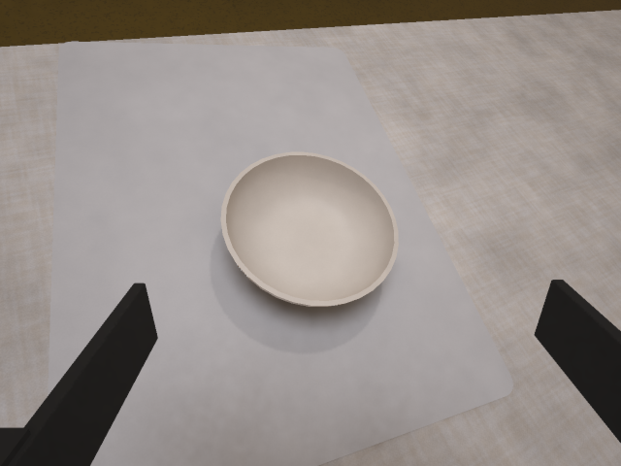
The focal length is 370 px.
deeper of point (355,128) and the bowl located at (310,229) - point (355,128)
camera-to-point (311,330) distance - 0.231 m
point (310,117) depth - 0.331 m
